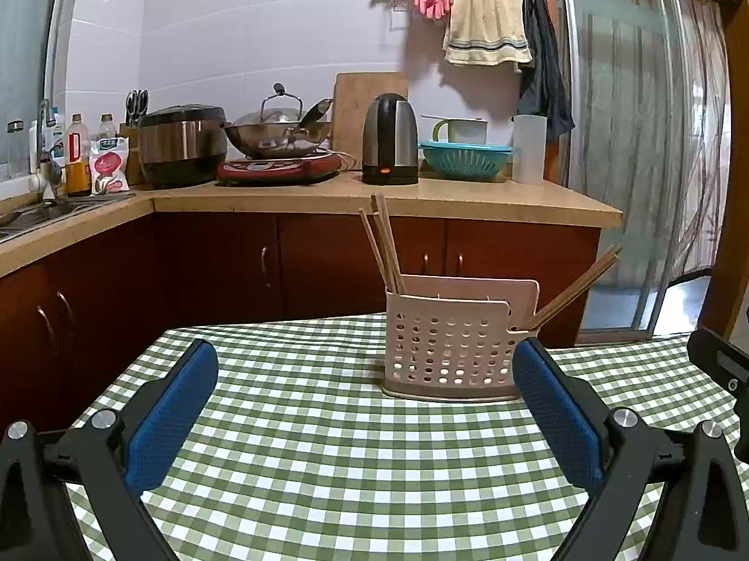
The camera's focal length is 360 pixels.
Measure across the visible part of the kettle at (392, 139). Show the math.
True size ≈ 14.2 cm
Opposite edges: (362, 139), (417, 139)
Size in pixels = 417 − 362 = 55 px
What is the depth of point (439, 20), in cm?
107.0
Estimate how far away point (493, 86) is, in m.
1.138
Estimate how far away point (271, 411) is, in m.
0.391
